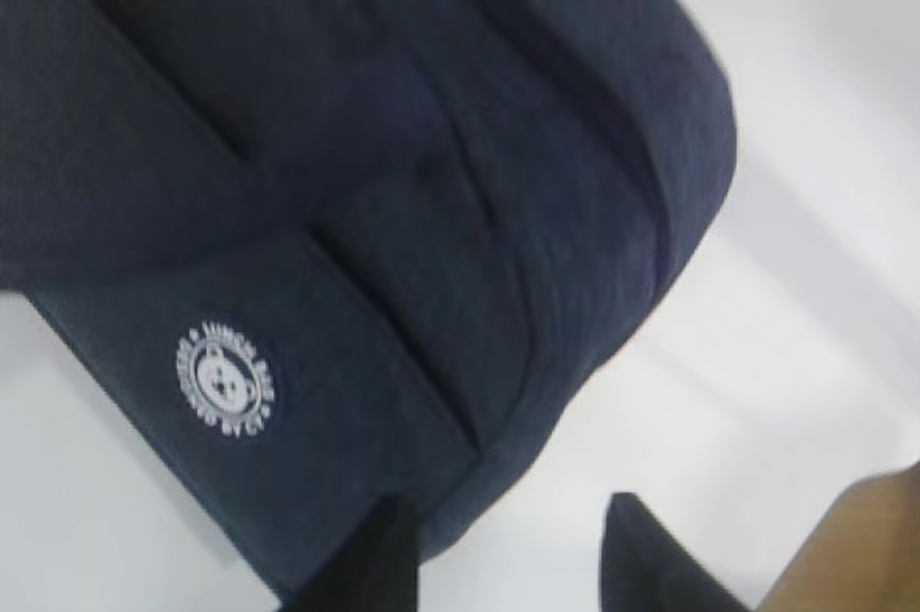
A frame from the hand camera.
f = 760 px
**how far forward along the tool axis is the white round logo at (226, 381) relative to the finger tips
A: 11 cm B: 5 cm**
A

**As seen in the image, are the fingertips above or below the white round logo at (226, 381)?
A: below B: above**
A

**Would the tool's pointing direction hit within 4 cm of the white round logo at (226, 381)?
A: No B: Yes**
A

